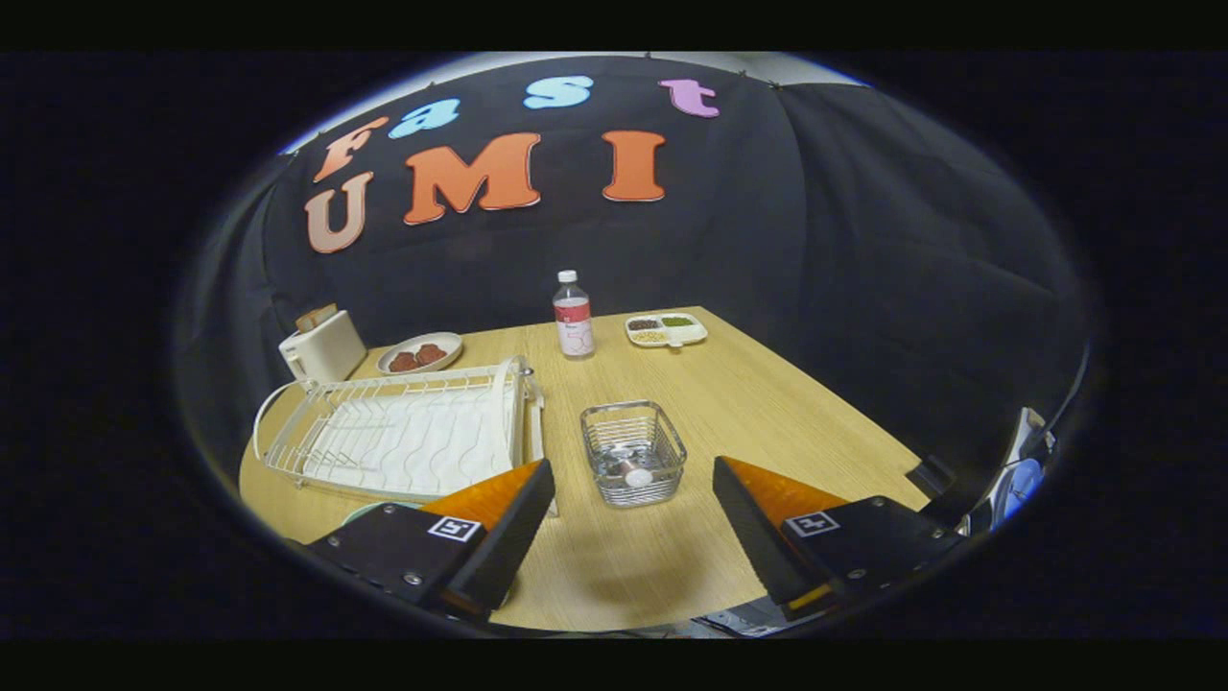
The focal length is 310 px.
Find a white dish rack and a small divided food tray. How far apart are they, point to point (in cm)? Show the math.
White dish rack: at (407, 435), depth ≈ 36.0 cm
Small divided food tray: at (672, 329), depth ≈ 64.3 cm
Difference across the image ≈ 45.3 cm
Depth difference = 64.3 - 36.0 = 28.3 cm
Total distance = √(difference across the image² + depth difference²) = √(45.3² + 28.3²) = 53.4 cm
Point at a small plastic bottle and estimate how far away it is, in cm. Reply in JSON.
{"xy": [573, 315], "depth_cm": 51.2}
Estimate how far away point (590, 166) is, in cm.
59.0
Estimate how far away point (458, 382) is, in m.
0.495
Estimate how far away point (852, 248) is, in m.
0.649
